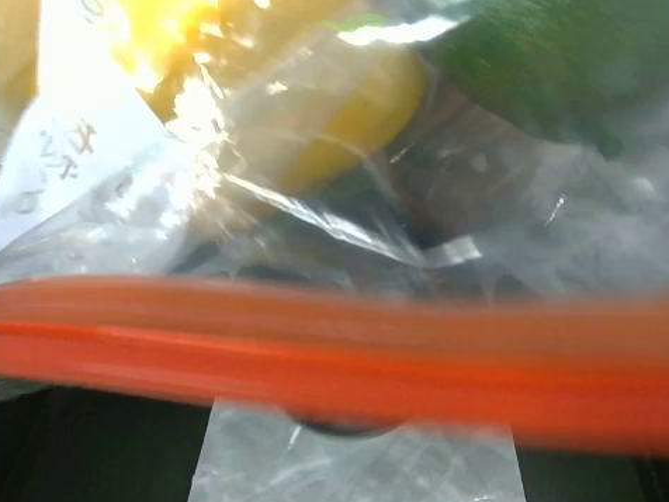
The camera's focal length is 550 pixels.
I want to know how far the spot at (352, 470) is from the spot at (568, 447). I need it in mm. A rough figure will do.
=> 146 millimetres
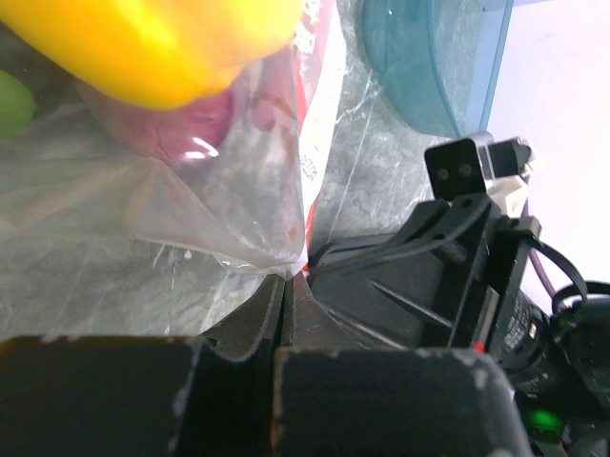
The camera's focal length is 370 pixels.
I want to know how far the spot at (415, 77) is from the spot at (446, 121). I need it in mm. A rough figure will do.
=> 56 millimetres
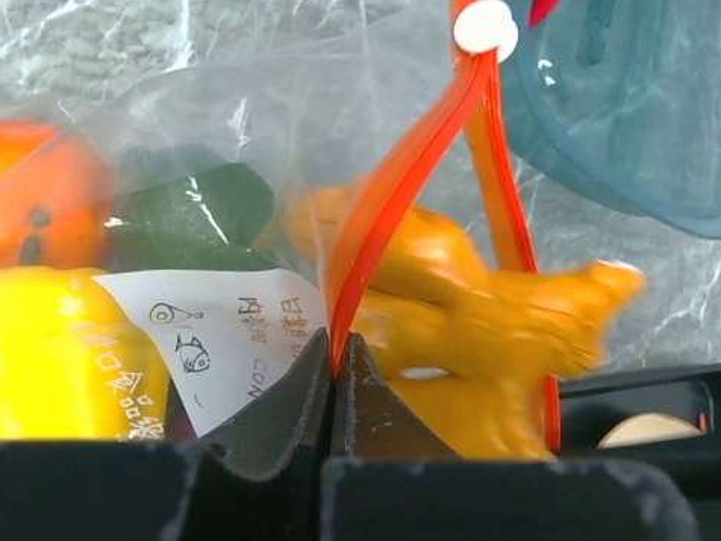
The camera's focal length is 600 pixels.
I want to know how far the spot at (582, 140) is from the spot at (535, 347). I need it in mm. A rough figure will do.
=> 349 millimetres
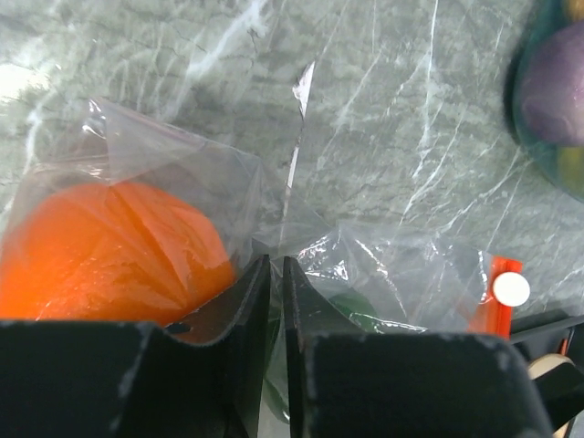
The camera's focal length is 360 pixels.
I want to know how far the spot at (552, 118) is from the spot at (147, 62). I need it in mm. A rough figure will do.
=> 241 millimetres
